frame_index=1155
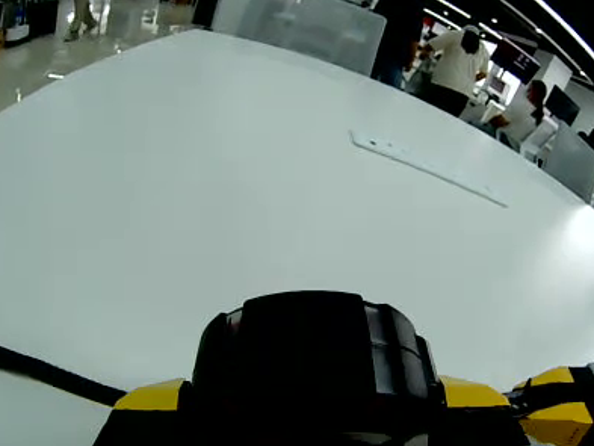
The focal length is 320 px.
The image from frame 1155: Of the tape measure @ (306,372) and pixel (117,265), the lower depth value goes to the tape measure @ (306,372).
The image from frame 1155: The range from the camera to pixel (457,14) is 5.07m.
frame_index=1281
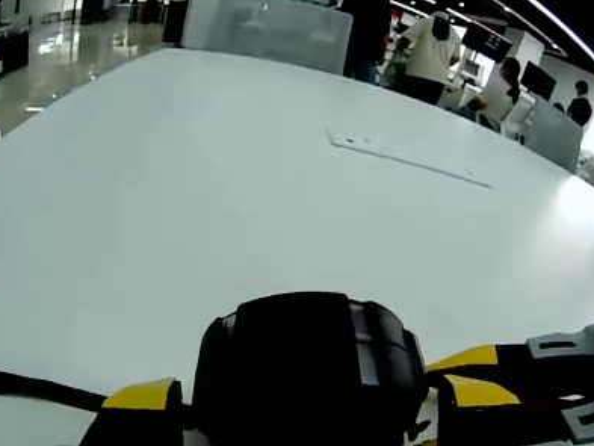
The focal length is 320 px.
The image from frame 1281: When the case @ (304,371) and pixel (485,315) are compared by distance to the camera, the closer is the case @ (304,371).
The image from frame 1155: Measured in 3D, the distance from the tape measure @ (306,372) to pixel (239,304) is 0.12m.
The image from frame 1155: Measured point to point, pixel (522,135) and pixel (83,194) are 3.50m apart.
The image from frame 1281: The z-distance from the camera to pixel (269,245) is 0.24m.
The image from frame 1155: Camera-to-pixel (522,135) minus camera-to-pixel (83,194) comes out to 2.36m.
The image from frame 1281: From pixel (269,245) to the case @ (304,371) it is 0.17m.
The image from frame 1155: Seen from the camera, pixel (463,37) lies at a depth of 2.35m.
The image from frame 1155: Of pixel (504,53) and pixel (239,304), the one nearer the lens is pixel (239,304).
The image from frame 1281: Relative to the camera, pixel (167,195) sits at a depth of 0.26m.
